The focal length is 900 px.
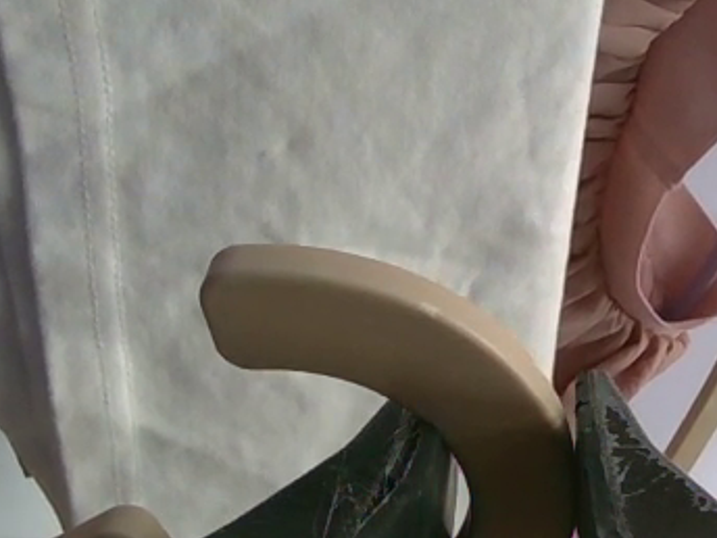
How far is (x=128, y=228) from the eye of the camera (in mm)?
253

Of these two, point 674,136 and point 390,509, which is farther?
point 674,136

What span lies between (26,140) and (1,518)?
0.453m

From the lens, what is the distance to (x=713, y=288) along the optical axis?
377 mm

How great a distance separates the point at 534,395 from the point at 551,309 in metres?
0.203

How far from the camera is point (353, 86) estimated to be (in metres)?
0.236

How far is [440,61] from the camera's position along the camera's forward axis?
234mm

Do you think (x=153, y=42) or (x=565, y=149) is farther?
(x=565, y=149)

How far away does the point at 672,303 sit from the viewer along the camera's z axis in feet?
1.256

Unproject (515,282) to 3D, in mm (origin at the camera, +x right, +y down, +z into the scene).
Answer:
(53, 5, 295)

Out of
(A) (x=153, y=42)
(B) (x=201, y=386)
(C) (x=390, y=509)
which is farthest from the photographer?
(B) (x=201, y=386)

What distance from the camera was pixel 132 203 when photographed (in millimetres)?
249

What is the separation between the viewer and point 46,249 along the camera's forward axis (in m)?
0.254

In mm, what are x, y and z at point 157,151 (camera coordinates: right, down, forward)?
(-48, -30, 240)

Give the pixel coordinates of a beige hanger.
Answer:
(376, 334)

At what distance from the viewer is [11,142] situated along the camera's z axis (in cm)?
23.5

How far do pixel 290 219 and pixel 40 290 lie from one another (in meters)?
0.067

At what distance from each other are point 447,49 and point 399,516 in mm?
167
